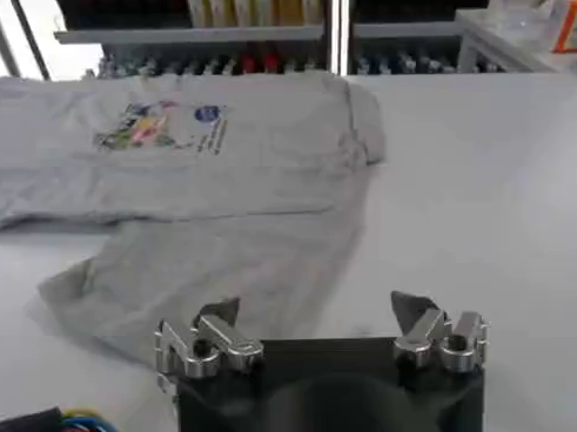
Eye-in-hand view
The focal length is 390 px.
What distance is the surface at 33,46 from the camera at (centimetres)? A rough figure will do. ~127 centimetres.
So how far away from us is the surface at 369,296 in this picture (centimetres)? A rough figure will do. ~25 centimetres.
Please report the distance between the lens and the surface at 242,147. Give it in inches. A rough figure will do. ~17 inches.
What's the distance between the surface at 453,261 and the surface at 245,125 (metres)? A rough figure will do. ~0.30 metres.
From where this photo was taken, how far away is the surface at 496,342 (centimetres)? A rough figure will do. ~22 centimetres.
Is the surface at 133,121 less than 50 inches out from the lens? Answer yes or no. Yes.
